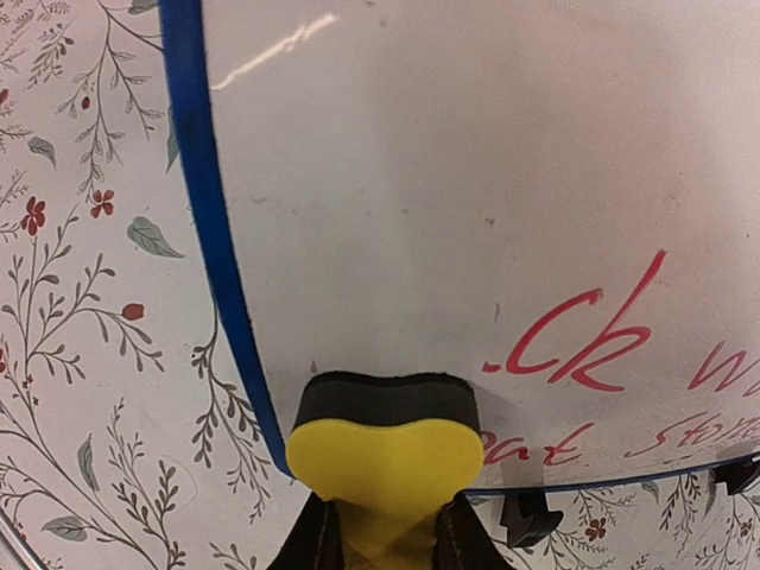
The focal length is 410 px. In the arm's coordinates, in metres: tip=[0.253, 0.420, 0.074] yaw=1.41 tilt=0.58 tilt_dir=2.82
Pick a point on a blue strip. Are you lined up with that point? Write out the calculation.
Blue strip: at (183, 46)
Spot straight below the gripper: (387, 491)
Gap right in the picture: about -0.030 m
Gap up in the picture: about 0.073 m
Picture right, in the arm's axes = (cos(yaw), sin(yaw)) = (cos(1.41), sin(1.41)) = (0.160, 0.987)
Picture up, in the arm's axes = (-sin(yaw), cos(yaw)) = (-0.987, 0.160)
Move = gap right * picture right + gap up * picture up = -0.030 * (0.160, 0.987) + 0.073 * (-0.987, 0.160) = (-0.077, -0.018) m
Goal = tip + move = (0.253, 0.420) + (-0.077, -0.018) = (0.176, 0.402) m
Length of the move = sqrt((-0.077)^2 + (-0.018)^2) = 0.079 m
Lined up (within 0.02 m)? 0.079 >= 0.02, so no
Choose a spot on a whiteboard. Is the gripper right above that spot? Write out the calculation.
Whiteboard: at (500, 195)
Spot straight below the gripper: (387, 491)
Gap right in the picture: about 0.011 m
Gap up in the picture: about 0.057 m
Picture right, in the arm's axes = (cos(yaw), sin(yaw)) = (cos(1.41), sin(1.41)) = (0.160, 0.987)
Picture up, in the arm's axes = (-sin(yaw), cos(yaw)) = (-0.987, 0.160)
Move = gap right * picture right + gap up * picture up = 0.011 * (0.160, 0.987) + 0.057 * (-0.987, 0.160) = (-0.054, 0.020) m
Goal = tip + move = (0.253, 0.420) + (-0.054, 0.020) = (0.199, 0.440) m
Length of the move = sqrt((-0.054)^2 + 0.020^2) = 0.058 m
Lined up (within 0.02 m)? 0.058 >= 0.02, so no
